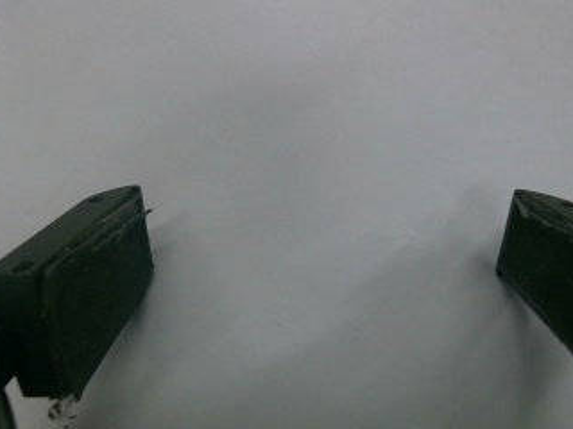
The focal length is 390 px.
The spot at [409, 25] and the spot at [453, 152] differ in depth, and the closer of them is the spot at [453, 152].
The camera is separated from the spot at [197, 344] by 9.5cm.
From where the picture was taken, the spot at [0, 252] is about 9.5cm away.
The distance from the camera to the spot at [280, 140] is 11.5cm.
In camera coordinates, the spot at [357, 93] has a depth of 12.2cm.
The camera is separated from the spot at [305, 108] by 12.0cm.
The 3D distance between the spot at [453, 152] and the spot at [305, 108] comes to 4.6cm.
